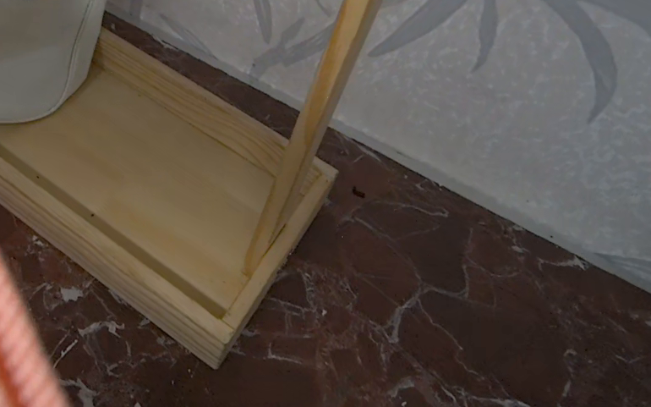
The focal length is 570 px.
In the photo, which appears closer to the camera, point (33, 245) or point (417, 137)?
point (33, 245)

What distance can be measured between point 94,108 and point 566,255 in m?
0.580

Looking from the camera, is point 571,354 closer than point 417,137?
Yes

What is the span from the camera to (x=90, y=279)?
1.735 ft

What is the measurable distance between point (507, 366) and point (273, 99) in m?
0.389

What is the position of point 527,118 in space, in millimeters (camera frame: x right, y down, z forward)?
(218, -93, 724)

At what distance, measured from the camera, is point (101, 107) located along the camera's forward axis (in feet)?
2.123

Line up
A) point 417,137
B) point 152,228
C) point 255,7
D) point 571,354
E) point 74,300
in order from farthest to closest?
point 417,137
point 255,7
point 571,354
point 152,228
point 74,300

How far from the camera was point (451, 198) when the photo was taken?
0.756 m

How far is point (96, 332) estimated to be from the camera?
0.502 metres

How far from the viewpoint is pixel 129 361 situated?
0.500 meters

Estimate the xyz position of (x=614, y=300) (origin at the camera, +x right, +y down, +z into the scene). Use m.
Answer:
(0.303, 0.096, 0.740)

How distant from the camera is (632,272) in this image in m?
0.786

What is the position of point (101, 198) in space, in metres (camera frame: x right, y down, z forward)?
(-0.242, -0.004, 0.577)

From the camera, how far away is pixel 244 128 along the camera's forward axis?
0.651 m

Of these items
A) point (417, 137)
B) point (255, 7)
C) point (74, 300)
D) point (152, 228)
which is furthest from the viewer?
point (417, 137)

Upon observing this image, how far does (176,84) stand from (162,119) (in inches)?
1.77

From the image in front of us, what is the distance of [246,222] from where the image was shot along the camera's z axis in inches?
24.53

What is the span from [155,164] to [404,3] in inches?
13.09

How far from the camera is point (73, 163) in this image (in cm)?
58.9

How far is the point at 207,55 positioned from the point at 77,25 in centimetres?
22.3

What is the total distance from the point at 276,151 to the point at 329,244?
0.111 meters
